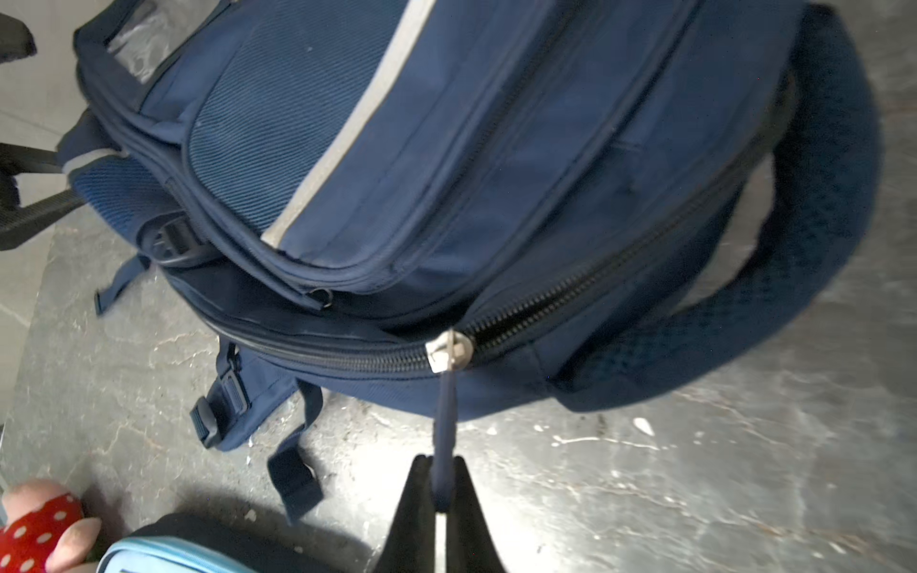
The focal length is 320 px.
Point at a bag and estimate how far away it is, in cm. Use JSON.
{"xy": [415, 189], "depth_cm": 11.5}
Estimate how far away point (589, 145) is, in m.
0.107
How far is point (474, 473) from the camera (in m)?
0.189
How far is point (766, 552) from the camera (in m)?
0.138
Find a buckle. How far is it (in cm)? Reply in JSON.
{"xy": [202, 414], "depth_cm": 25.8}
